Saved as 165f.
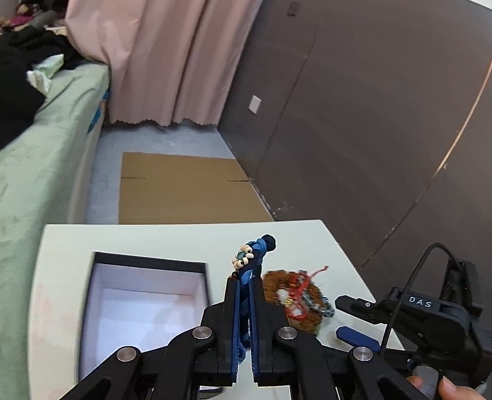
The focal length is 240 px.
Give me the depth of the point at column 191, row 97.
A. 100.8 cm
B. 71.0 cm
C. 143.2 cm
C.
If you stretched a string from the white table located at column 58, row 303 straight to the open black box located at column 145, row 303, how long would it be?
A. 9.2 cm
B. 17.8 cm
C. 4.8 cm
A.
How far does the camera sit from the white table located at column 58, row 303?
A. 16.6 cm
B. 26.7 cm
A.
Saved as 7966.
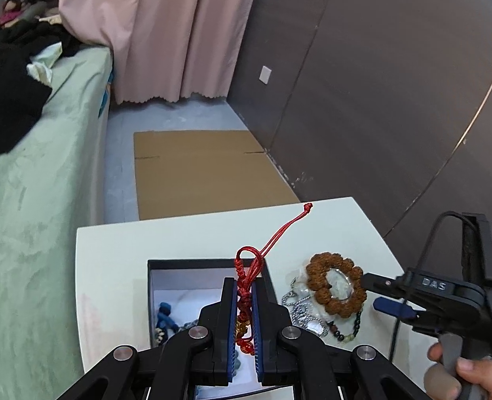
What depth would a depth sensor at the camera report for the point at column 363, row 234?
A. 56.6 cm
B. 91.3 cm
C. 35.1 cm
C.
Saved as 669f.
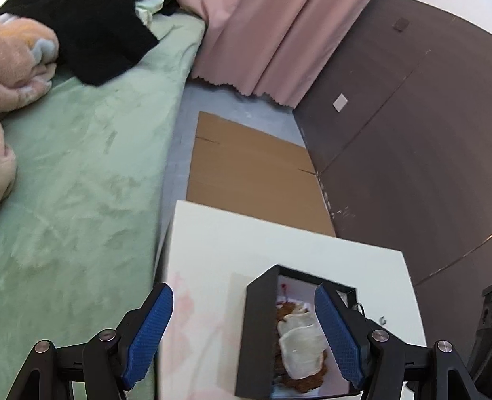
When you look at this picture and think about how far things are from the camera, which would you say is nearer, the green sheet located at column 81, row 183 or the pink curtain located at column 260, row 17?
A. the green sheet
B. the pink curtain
A.
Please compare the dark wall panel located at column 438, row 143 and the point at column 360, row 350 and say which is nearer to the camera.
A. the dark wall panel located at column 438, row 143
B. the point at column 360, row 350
B.
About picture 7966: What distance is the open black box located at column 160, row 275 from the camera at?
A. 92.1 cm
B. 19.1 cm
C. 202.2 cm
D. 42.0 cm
B.
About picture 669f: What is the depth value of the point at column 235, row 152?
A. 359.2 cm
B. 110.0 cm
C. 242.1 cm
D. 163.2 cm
B.
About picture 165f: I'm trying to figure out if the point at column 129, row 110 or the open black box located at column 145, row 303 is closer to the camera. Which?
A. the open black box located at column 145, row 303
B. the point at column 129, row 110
A.
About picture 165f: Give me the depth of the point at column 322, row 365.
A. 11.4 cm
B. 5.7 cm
B.
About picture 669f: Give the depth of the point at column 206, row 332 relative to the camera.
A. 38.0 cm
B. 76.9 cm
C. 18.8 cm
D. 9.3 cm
C.
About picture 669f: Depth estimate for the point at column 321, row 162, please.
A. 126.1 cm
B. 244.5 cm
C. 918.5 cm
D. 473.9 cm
A.
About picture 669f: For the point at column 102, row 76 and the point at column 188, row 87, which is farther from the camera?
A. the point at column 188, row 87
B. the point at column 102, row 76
A.
